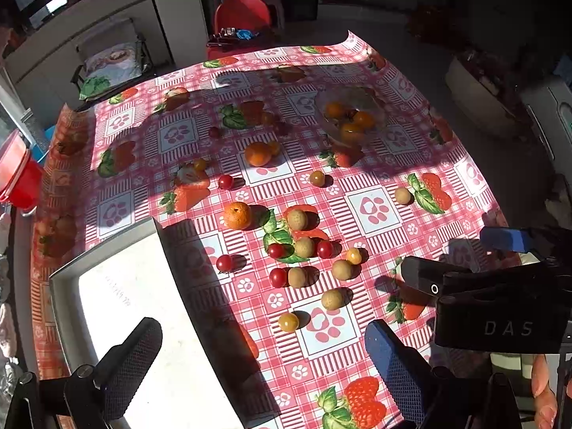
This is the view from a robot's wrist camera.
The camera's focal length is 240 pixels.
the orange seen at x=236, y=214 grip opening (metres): 0.036
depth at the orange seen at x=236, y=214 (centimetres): 29.5
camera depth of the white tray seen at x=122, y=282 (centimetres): 29.7
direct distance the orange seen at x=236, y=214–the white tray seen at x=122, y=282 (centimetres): 18.5
